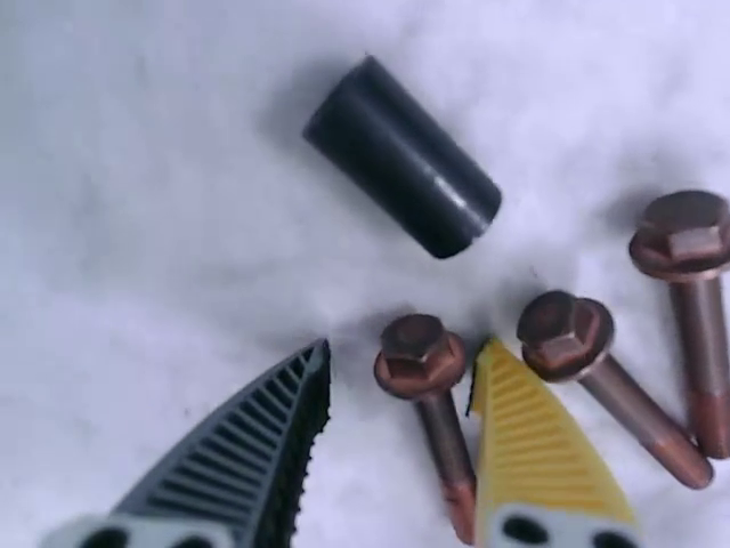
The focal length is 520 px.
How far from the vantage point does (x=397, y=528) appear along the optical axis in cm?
14.6

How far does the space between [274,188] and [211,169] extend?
0.49 inches

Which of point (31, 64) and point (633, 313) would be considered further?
point (633, 313)

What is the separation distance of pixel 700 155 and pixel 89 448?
15.5 centimetres

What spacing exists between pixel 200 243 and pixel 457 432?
70mm

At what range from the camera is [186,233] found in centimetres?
10.7

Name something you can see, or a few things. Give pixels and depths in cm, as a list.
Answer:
- white table [138, 227]: 10.7 cm
- coppery hex-head bolt [431, 395]: 10.5 cm

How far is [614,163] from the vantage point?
0.098 metres

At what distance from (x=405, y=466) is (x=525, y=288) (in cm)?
5.8

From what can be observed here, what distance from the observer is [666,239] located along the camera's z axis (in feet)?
0.313

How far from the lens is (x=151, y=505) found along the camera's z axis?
8.1cm

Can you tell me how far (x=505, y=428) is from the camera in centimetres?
9.5

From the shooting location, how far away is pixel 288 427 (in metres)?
0.097

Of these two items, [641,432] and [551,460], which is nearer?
[551,460]

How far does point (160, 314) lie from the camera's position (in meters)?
0.116

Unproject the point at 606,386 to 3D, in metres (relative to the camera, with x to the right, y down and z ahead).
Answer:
(0.053, 0.025, 0.109)

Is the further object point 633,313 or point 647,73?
point 633,313

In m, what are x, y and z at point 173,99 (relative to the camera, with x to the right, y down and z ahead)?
(-0.033, -0.031, 0.095)
